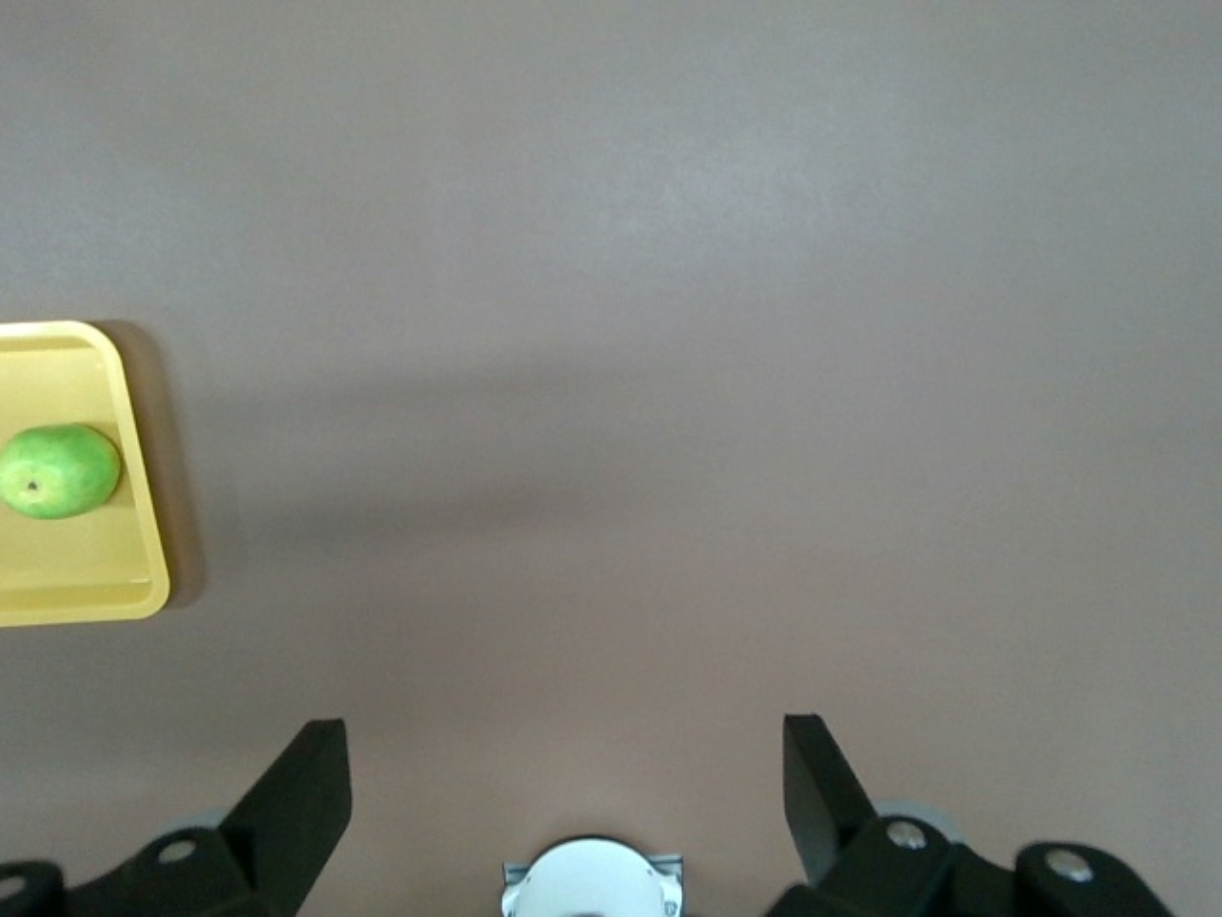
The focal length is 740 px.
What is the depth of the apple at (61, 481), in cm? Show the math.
True size ≈ 7.6 cm
Edges: (61, 425), (61, 518)
Size in pixels = 518 − 425 = 93 px
Depth = focal length × true size / size in pixels = 740 × 7.6 / 93 = 60.5 cm
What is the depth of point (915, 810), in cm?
75.6
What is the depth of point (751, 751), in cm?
73.5
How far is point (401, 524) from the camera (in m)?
0.67
